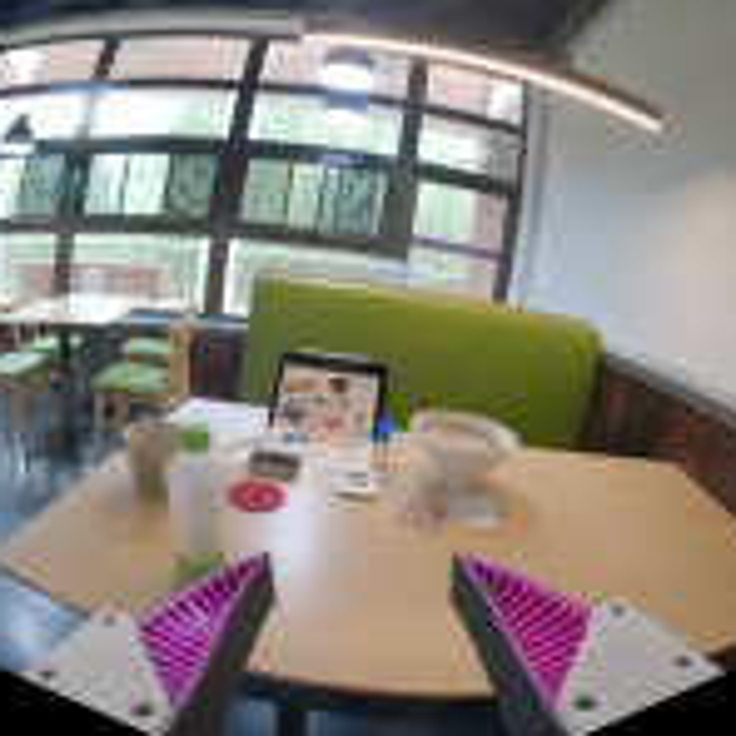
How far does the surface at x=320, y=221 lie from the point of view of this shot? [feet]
10.5 ft

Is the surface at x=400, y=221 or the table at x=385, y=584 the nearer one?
the table at x=385, y=584

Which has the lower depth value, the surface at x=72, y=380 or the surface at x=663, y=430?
the surface at x=663, y=430

